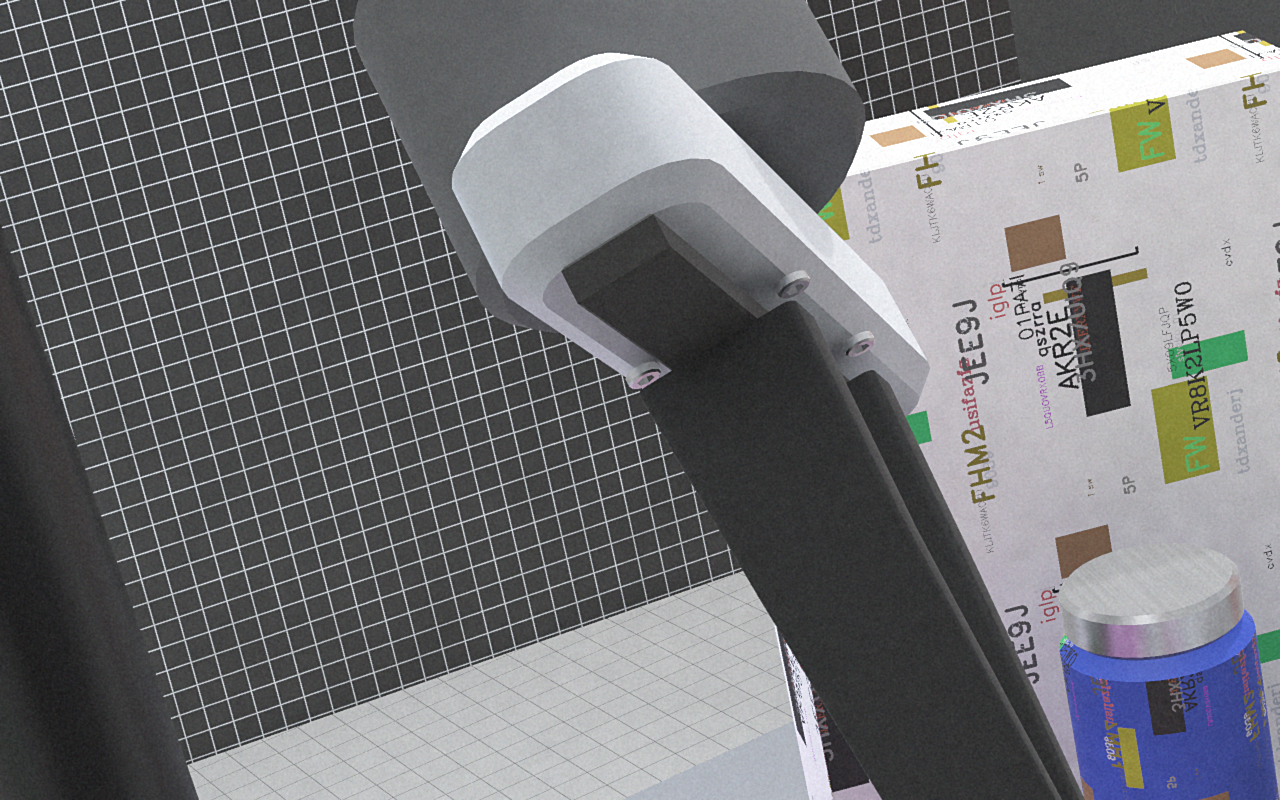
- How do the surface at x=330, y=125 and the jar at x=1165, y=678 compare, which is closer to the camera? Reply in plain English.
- The jar at x=1165, y=678 is nearer.
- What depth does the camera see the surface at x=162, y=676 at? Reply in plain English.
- It's about 10.3 ft away.
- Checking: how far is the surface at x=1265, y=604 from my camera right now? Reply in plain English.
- 3.2 ft, roughly.
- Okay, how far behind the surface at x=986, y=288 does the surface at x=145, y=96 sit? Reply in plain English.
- Just about 6.8 ft.
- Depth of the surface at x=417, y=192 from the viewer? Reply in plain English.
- About 10.2 ft.
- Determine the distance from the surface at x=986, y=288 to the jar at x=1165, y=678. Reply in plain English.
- It comes to 0.5 ft.
